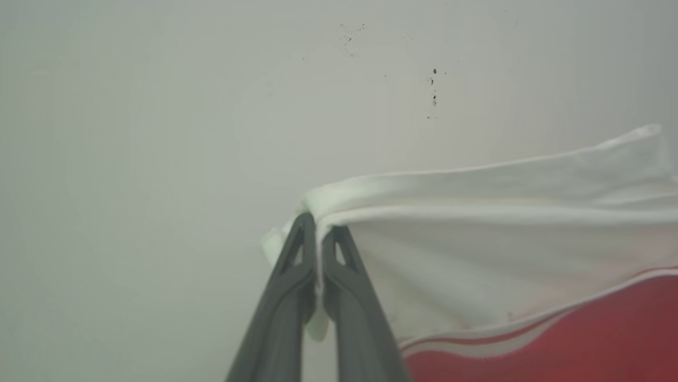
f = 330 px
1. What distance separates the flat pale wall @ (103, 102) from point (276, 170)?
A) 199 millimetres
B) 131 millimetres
A
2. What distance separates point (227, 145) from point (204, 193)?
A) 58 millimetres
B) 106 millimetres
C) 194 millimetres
A
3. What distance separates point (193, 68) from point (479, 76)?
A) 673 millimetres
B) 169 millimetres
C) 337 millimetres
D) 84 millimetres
C
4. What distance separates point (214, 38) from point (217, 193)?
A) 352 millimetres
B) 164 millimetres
B
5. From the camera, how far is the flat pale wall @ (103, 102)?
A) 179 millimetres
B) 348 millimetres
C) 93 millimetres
B
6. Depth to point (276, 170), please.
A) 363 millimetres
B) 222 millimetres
A
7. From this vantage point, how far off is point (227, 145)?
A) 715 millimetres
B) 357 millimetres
B
